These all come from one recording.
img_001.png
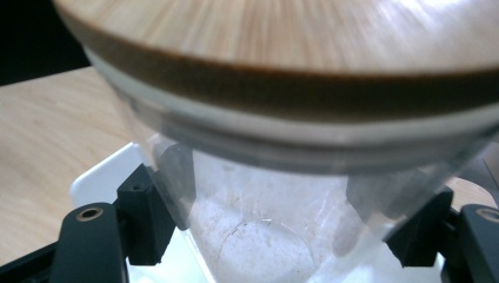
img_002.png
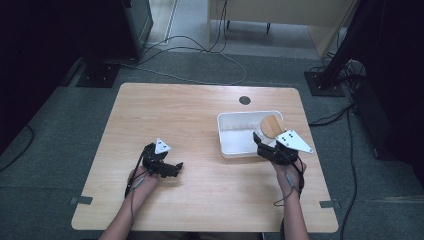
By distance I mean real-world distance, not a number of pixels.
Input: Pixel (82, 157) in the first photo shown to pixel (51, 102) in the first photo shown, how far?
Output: Roughly 25 cm.
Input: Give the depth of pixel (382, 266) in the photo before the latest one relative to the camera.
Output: Roughly 23 cm.
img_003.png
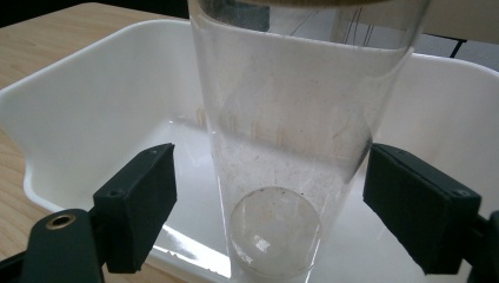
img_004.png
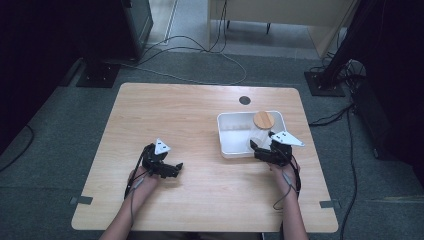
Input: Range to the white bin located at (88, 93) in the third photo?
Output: Roughly 16 cm.
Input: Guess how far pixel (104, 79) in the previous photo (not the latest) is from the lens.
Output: Roughly 17 cm.
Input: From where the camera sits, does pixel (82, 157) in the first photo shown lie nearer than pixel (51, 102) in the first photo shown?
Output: Yes.
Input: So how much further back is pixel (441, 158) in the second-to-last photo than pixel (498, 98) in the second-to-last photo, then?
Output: Roughly 3 cm.
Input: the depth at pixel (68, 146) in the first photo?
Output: Roughly 37 cm.
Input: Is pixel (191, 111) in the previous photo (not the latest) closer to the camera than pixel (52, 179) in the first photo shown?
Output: Yes.
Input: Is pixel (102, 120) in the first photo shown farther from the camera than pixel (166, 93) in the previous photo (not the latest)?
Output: Yes.
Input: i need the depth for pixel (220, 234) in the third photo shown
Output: Roughly 17 cm.
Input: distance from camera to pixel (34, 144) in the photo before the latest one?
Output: Roughly 14 cm.
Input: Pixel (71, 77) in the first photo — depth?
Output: Roughly 64 cm.
